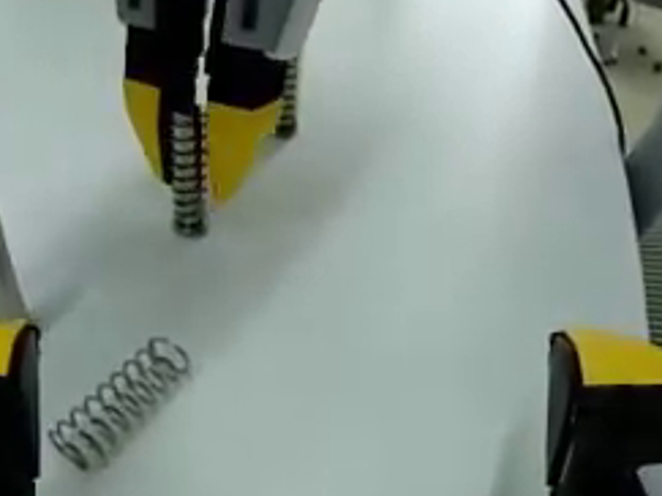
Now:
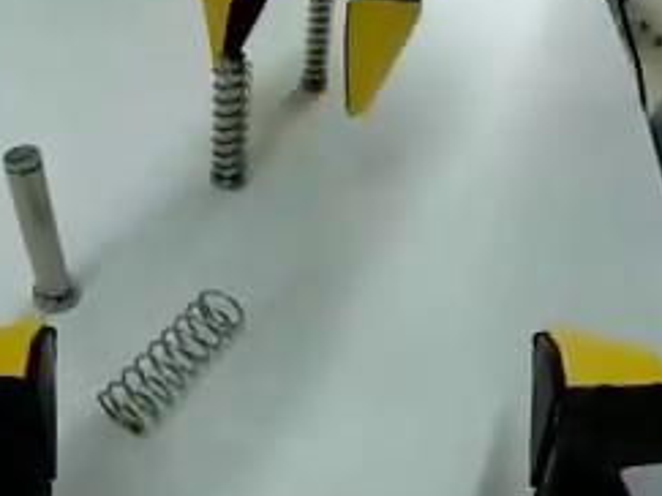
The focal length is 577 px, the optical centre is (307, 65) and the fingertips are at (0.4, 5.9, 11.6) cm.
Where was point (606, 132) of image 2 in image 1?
[585, 171]
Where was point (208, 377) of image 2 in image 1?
[156, 419]
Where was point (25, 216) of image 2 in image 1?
out of view
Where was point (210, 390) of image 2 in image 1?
[159, 430]
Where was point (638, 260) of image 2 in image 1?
[610, 299]
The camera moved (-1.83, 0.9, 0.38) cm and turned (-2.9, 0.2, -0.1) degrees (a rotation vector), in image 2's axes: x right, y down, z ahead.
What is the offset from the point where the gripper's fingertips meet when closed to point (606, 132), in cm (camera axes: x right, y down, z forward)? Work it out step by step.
Same point in image 1: (585, 171)
Lens distortion: too large to triangulate
Estimated depth ≈ 29.9 cm
Right of the camera ≈ 17.2 cm
Down from the camera ≈ 3.8 cm
From the fingertips = (right, down, depth) − fingertips = (17.2, 3.8, 29.9) − (0.4, 5.9, 11.6) = (16.8, -2.1, 18.3) cm
Between the fingers? no
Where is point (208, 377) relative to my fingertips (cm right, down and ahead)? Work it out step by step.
Same point in image 1: (156, 419)
Lens distortion: too large to triangulate
Estimated depth ≈ 14.9 cm
Right of the camera ≈ -2.9 cm
Down from the camera ≈ 9.1 cm
From the fingertips = (right, down, depth) − fingertips = (-2.9, 9.1, 14.9) − (0.4, 5.9, 11.6) = (-3.3, 3.2, 3.3) cm
Between the fingers? no
